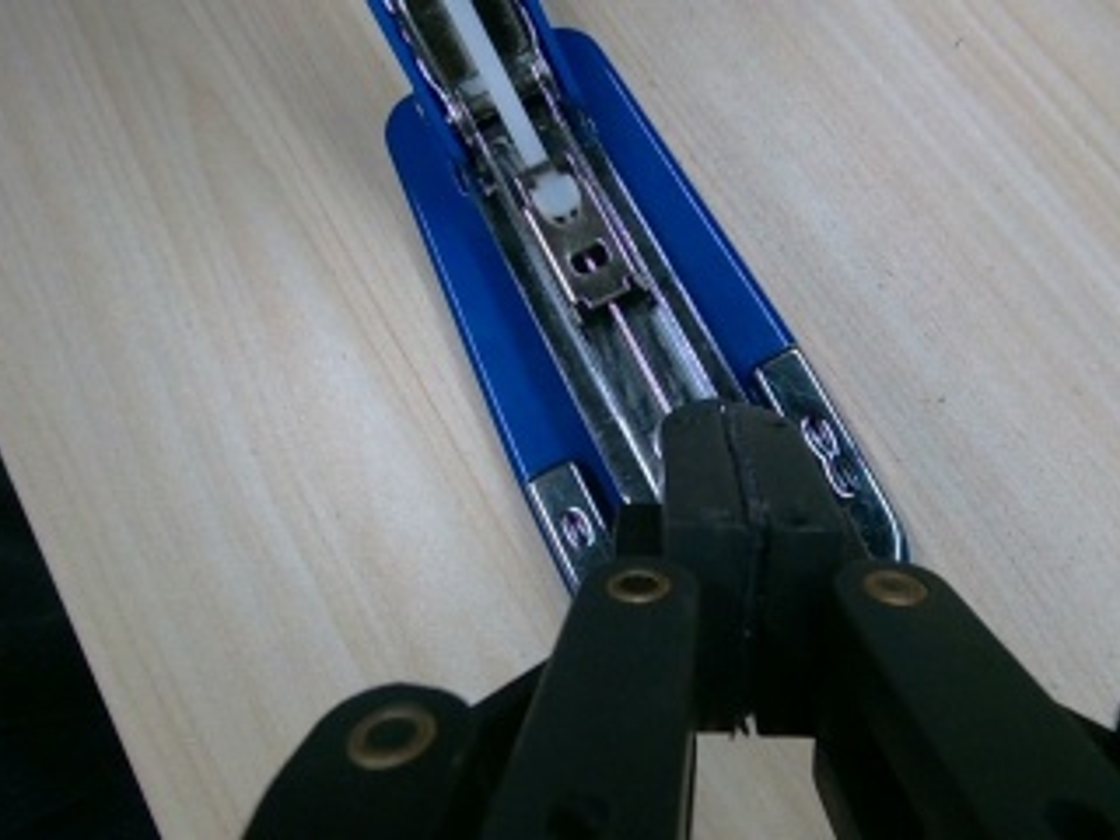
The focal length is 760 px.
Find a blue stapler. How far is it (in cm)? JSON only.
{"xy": [617, 323], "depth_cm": 13.5}
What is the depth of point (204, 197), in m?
0.16
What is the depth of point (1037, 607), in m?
0.14
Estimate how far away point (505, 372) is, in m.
0.14
